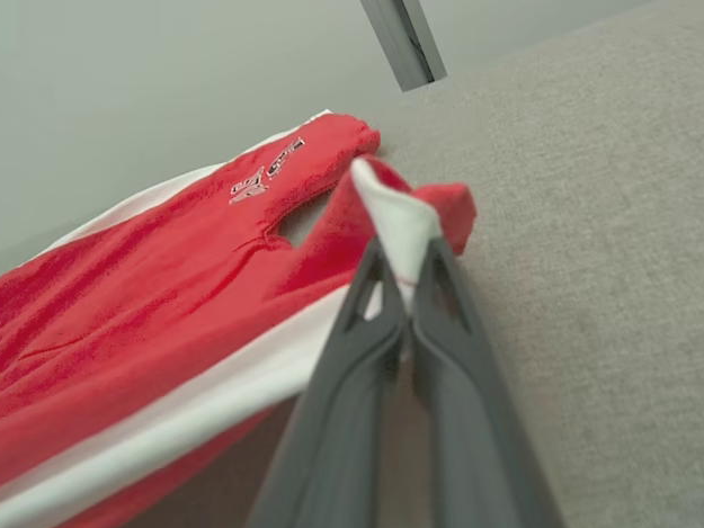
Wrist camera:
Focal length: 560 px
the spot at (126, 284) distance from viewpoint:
0.30 m
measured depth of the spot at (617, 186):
0.21 m
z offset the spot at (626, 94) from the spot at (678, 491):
0.13 m
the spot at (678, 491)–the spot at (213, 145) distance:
0.76 m
